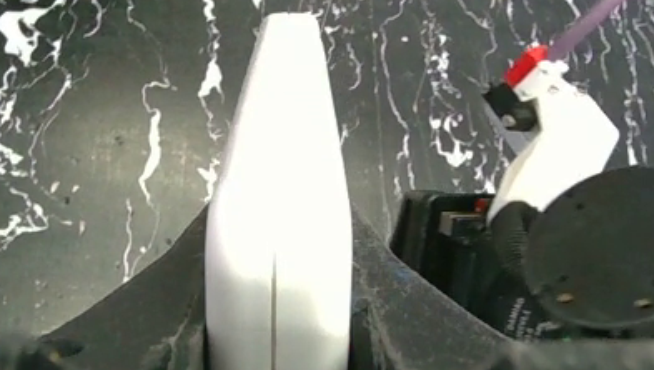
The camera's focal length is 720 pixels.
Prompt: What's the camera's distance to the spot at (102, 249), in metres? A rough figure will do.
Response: 0.41m.

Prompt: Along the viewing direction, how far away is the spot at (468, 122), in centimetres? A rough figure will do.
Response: About 56cm.

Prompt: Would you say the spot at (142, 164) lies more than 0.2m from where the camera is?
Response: Yes

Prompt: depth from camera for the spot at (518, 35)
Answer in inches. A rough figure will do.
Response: Approximately 25in.

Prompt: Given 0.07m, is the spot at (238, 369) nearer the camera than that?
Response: No

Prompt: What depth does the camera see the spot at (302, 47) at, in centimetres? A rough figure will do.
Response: Its depth is about 15cm.

